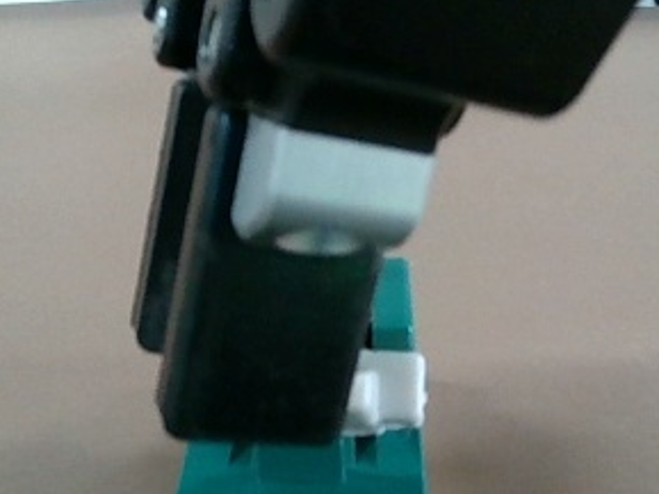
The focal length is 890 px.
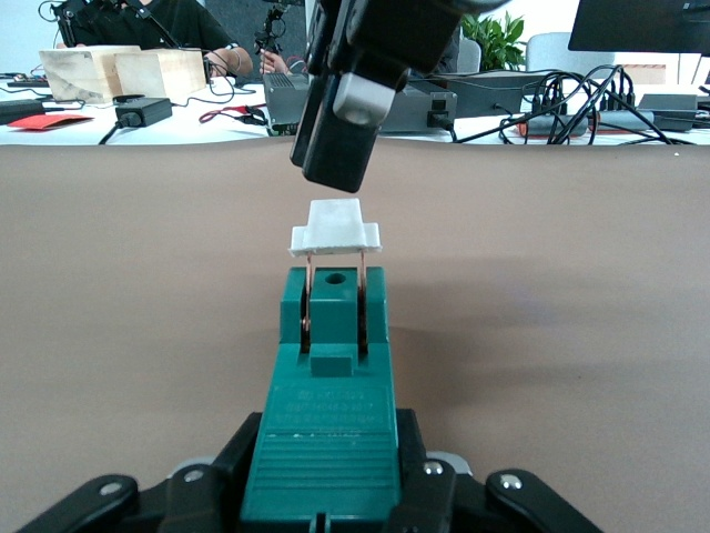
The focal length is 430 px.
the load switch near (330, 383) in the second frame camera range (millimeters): 147
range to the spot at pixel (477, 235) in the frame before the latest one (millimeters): 295
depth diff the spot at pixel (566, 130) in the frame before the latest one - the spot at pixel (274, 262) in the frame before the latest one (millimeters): 273
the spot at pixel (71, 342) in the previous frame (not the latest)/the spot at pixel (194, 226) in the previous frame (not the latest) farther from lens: spot at pixel (71, 342) in the previous frame (not the latest)
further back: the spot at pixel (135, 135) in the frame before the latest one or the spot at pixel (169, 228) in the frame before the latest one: spot at pixel (135, 135) in the frame before the latest one
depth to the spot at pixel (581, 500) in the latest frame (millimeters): 144
